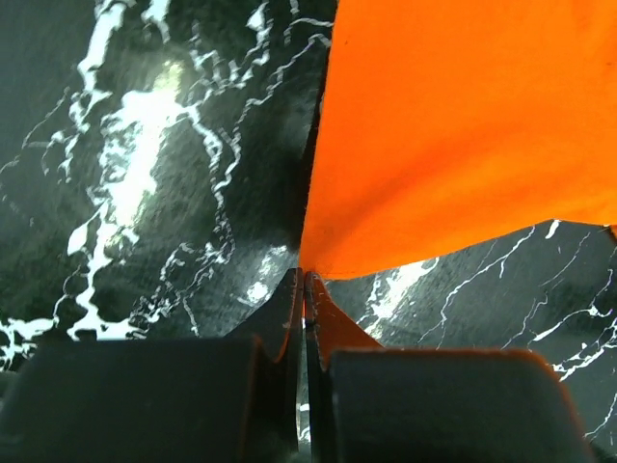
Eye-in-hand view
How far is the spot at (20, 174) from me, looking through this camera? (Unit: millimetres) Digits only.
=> 153
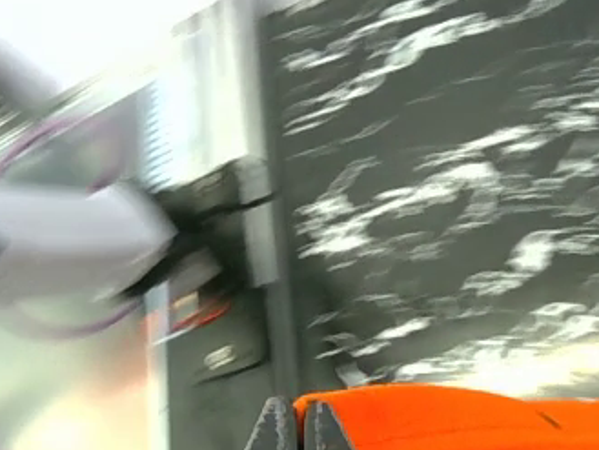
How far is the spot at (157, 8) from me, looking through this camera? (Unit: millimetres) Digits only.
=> 793
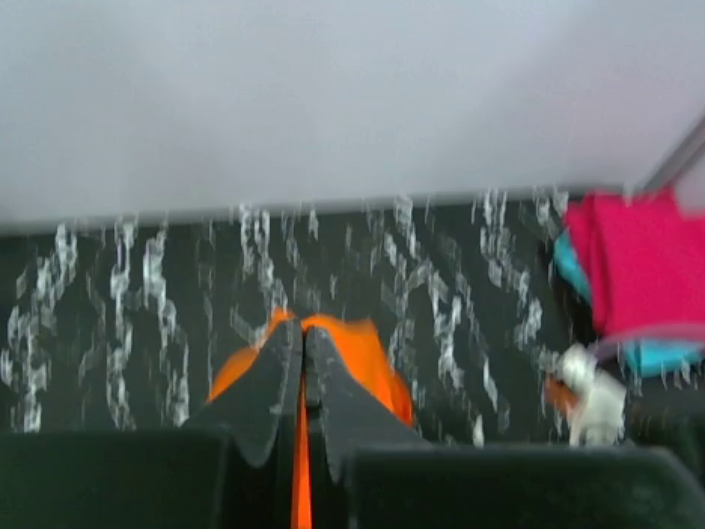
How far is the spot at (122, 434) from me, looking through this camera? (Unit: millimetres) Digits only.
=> 33
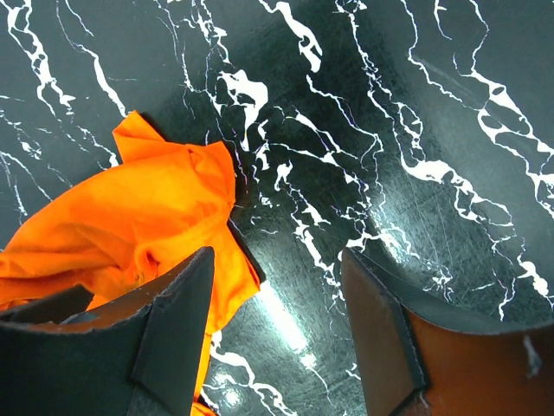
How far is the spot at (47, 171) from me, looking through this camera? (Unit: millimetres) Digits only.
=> 283
